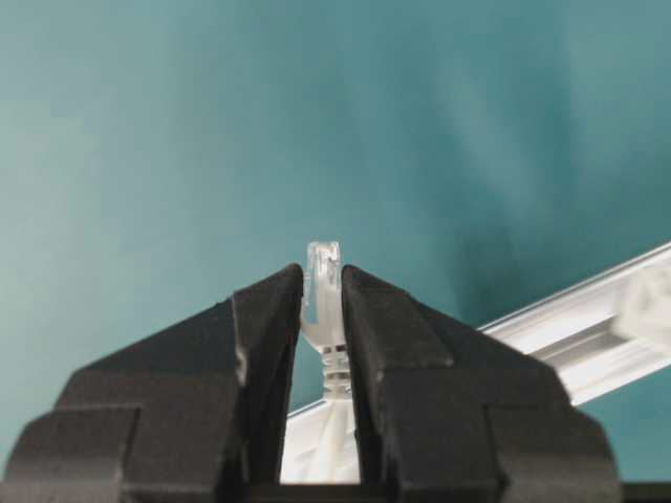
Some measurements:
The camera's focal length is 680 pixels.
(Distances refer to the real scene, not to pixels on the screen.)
> how far is it the point at (377, 47) to the point at (657, 425)
Answer in a sentence.
The point at (377, 47) and the point at (657, 425) are 15.7 cm apart.
> Camera-to-point at (436, 386) range? Answer in a sentence.
From the lens, the point at (436, 386) is about 8.1 cm away.
> What distance is the point at (585, 284) from the camera at? Answer in a sentence.
Along the camera's viewing axis, the point at (585, 284) is 21.6 cm out.
> Between the point at (316, 131) and the point at (626, 339), which is nearer the lens? Answer in a sentence.
Of the point at (626, 339) and the point at (316, 131), nearest the camera position is the point at (626, 339).
